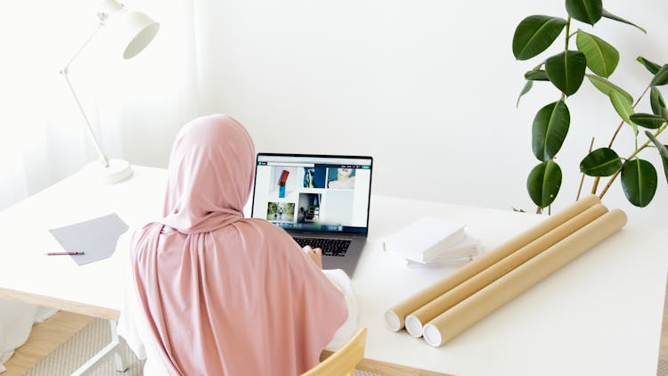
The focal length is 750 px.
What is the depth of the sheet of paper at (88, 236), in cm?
226.6
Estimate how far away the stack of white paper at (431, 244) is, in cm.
206.8
